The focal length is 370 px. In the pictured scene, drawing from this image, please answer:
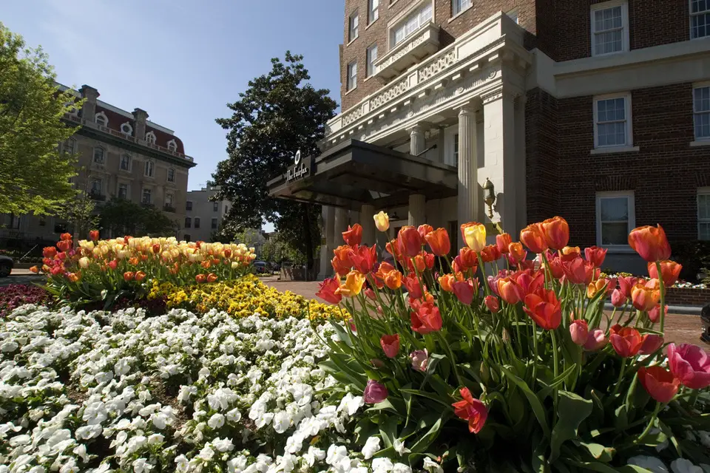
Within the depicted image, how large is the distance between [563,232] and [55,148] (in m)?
23.1

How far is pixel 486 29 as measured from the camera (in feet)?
41.2

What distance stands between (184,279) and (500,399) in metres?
5.90

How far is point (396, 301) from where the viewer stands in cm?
206

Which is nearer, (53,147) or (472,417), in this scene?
(472,417)

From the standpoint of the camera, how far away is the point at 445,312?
6.36 ft

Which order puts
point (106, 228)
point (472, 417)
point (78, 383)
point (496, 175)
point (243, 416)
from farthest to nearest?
point (106, 228), point (496, 175), point (78, 383), point (243, 416), point (472, 417)

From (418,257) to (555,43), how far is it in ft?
51.5

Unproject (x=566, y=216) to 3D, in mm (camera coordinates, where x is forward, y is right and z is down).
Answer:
(13031, 7461, -692)

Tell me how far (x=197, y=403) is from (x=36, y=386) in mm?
1205

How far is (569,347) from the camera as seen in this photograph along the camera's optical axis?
1.51m

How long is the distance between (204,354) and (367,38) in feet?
75.9

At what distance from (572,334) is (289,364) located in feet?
6.37

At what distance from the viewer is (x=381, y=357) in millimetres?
1900

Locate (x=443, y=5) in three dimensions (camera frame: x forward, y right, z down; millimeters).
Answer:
(16906, 4051, -10594)

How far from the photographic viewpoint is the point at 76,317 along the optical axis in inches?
168

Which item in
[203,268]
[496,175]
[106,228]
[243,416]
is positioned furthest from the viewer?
[106,228]

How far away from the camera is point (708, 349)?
475 centimetres

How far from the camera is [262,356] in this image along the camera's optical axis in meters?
3.20

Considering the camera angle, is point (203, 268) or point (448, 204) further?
point (448, 204)

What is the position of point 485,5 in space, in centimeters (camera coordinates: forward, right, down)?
(1495, 529, -937)

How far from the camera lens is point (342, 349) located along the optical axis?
2.12m

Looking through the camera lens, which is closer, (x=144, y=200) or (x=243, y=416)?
(x=243, y=416)
